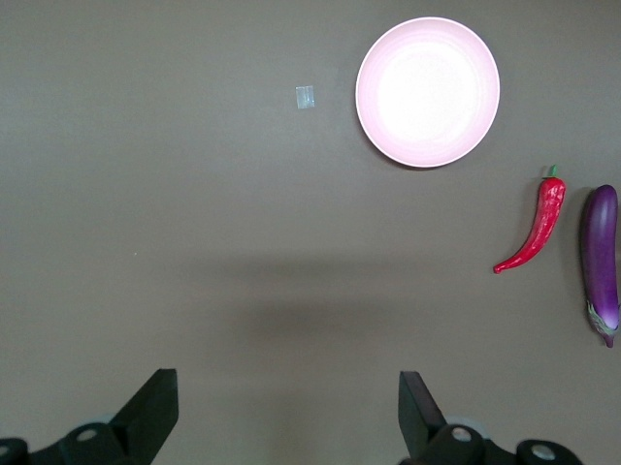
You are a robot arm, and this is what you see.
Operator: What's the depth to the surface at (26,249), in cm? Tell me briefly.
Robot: Around 58 centimeters.
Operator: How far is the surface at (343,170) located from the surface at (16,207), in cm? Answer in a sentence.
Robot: It's about 50 centimeters.
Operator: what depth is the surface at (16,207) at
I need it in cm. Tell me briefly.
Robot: 57 centimeters or so.
